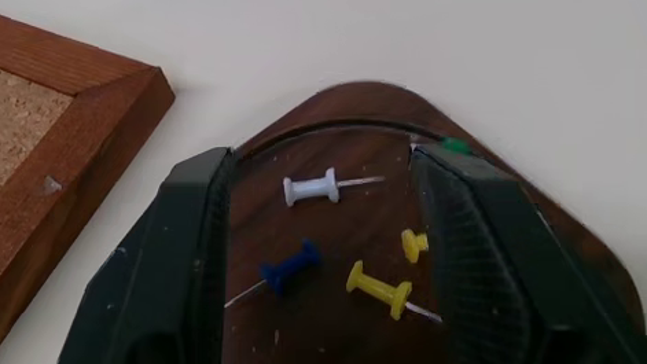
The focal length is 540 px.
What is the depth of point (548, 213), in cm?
12.6
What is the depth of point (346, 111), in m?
0.151
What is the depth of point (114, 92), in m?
0.161
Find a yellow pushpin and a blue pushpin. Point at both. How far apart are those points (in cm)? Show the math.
Yellow pushpin: pixel (379, 290), depth ≈ 12.0 cm
Blue pushpin: pixel (276, 274), depth ≈ 12.7 cm
Difference in the image plane ≈ 2.3 cm
Depth difference = 12.7 − 12.0 = 0.7 cm
Total distance = √(difference in the image plane² + depth difference²) = √(2.3² + 0.7²) = 2.4 cm
